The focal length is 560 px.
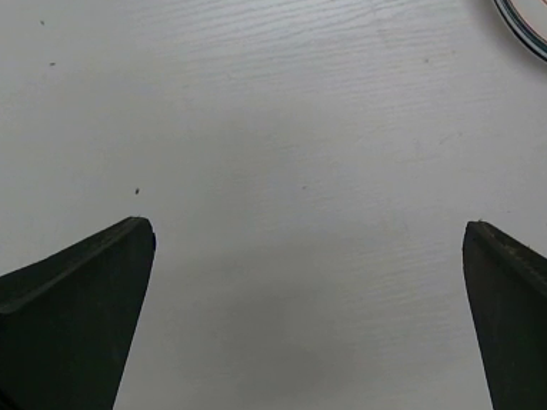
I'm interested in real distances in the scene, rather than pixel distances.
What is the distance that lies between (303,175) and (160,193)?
95 millimetres

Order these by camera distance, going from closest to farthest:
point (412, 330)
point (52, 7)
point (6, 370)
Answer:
1. point (6, 370)
2. point (52, 7)
3. point (412, 330)

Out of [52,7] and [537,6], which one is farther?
[52,7]

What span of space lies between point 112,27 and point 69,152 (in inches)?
3.33

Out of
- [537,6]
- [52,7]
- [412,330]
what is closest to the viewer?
[537,6]

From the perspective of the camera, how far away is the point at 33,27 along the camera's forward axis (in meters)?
0.36

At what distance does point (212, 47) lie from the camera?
359 mm

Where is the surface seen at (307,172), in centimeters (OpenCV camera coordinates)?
(2.3, -2.2, 37.1)

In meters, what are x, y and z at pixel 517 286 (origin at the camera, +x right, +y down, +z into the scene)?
(0.046, 0.015, 0.103)

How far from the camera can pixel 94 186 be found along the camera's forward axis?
0.38 meters

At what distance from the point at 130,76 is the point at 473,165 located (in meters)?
0.23

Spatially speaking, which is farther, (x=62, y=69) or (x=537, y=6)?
(x=62, y=69)

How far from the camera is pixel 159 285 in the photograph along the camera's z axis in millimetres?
388

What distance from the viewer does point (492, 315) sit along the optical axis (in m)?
0.12

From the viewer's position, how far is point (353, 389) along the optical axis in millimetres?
397

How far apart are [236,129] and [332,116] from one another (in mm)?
63

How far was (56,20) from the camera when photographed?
14.16 inches

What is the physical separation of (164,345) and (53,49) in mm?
207

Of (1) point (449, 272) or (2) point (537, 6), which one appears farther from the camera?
(1) point (449, 272)

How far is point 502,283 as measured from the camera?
113 mm

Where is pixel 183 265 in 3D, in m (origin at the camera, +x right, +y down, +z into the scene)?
(-0.059, 0.039, 0.385)

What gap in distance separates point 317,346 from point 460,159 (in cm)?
16.1

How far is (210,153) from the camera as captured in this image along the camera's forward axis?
37.1 cm
